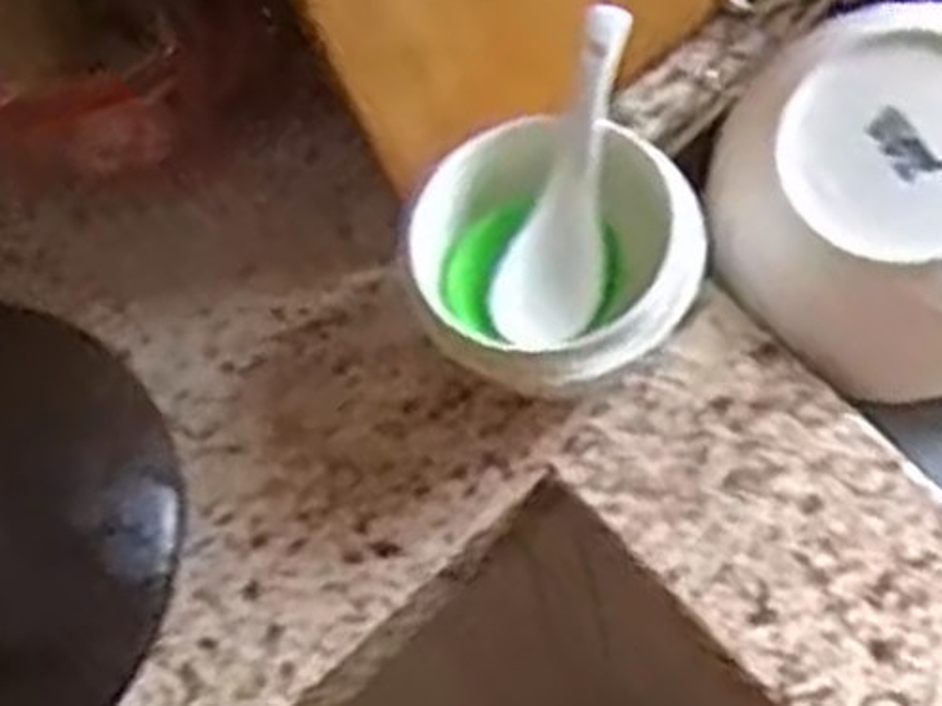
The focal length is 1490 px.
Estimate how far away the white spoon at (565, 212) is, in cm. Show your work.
Edges: (631, 14), (515, 349)
Physical size across the view ≈ 14.2 cm
Apparent size = sqrt((631 - 515)^2 + (349 - 14)^2) = 355 px
Distance = focal length * physical size / apparent size = 1490 * 14.2 / 355 = 59.6 cm
